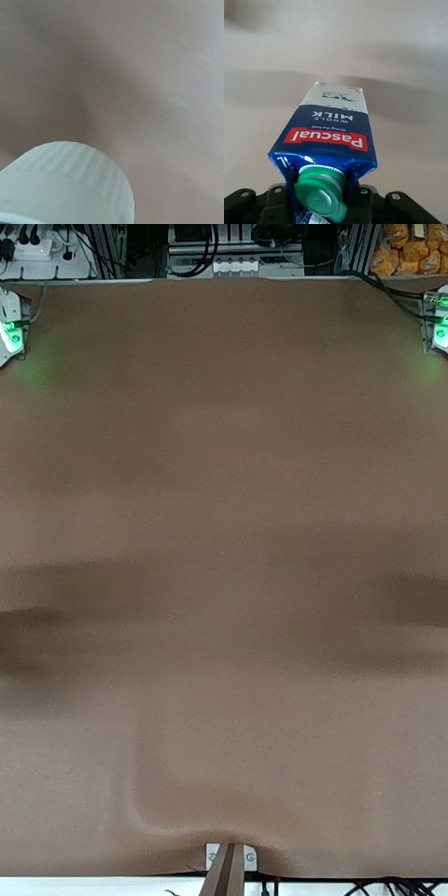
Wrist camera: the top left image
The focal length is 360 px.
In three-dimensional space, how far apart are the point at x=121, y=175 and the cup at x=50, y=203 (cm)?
7.7 centimeters
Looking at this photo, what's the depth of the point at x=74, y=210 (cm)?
13.1 centimeters
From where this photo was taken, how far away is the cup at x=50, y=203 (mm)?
127 millimeters
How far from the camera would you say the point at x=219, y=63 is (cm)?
26.2 centimeters
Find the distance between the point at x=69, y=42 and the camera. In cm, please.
27.6 centimeters
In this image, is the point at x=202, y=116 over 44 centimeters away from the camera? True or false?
false
